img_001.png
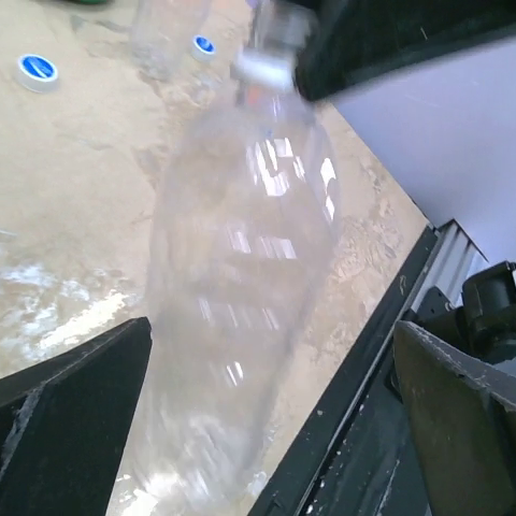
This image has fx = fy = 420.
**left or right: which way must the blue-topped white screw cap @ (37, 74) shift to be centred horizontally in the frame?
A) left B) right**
B

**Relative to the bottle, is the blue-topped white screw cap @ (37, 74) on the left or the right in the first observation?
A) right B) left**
B

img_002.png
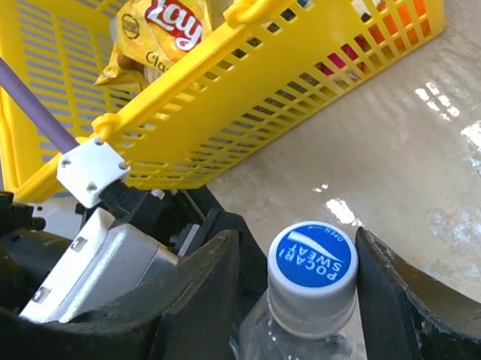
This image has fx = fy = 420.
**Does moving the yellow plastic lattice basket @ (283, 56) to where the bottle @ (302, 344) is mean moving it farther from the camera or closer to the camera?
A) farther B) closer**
B

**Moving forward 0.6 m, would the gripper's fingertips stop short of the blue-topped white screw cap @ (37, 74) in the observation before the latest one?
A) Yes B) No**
B

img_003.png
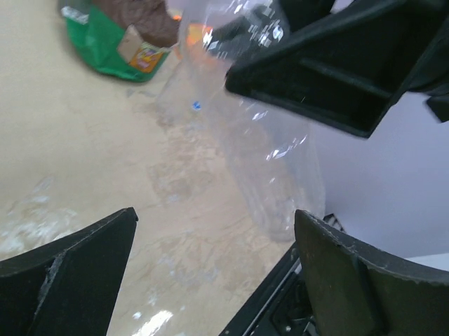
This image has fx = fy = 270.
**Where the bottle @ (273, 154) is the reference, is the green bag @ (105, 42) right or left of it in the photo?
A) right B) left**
B

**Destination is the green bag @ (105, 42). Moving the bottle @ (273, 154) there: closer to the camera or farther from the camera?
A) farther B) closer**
A

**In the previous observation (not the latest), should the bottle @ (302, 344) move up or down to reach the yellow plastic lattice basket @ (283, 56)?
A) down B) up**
B

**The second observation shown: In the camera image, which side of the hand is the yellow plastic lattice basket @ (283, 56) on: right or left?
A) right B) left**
B

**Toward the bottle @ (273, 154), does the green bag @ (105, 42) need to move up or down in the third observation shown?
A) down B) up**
A

